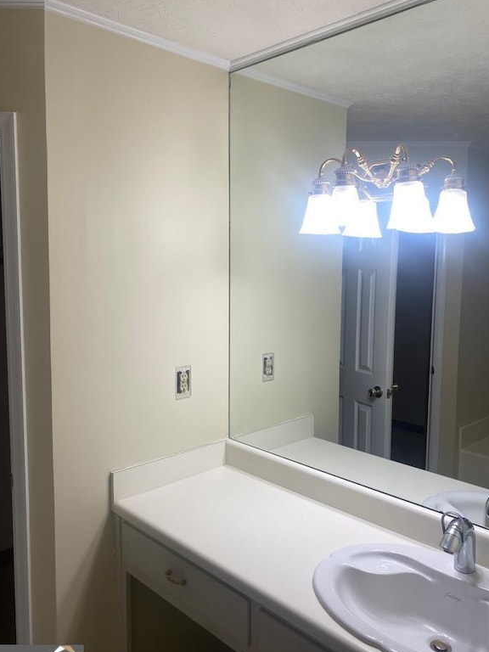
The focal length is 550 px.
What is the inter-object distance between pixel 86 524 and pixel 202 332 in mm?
747

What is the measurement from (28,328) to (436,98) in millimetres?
1368

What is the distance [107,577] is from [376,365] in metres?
1.14

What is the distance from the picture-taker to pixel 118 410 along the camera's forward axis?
179 centimetres

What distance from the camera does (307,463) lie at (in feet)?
6.27

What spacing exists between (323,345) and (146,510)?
828 millimetres

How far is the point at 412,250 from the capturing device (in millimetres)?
1687

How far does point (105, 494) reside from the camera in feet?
5.87

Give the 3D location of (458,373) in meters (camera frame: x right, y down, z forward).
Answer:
(0.64, 0.14, 1.63)

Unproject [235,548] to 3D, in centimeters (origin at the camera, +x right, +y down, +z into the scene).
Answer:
(-2, 61, 152)

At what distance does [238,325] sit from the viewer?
83.4 inches

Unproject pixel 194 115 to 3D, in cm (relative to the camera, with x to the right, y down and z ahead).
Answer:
(-17, -74, 192)

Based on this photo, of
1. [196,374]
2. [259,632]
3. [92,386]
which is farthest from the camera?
[196,374]

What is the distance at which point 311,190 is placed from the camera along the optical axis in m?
1.89

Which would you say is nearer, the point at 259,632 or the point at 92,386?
the point at 259,632

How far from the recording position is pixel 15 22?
60.0 inches

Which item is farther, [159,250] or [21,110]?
[159,250]

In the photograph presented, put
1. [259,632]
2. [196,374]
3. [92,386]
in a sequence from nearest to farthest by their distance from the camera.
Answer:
1. [259,632]
2. [92,386]
3. [196,374]

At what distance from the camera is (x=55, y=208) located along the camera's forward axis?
1584 millimetres

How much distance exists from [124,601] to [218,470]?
0.54 metres

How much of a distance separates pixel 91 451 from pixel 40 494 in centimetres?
19

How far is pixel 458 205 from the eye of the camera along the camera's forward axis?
1.55 metres
